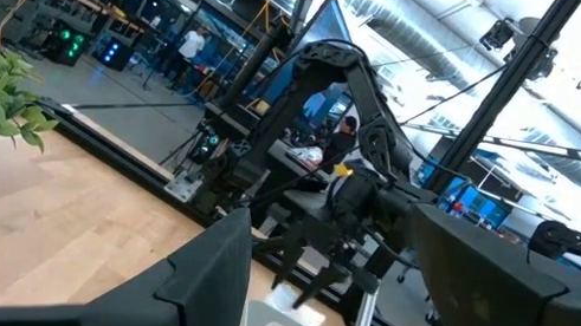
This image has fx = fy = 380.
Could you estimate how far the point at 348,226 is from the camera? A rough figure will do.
approximately 49 cm
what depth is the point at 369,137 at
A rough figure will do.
approximately 53 cm
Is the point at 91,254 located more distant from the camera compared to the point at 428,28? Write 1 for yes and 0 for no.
0
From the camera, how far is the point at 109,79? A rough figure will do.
approximately 442 cm
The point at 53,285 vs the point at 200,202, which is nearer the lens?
the point at 53,285
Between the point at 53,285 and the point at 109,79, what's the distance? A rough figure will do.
approximately 459 cm
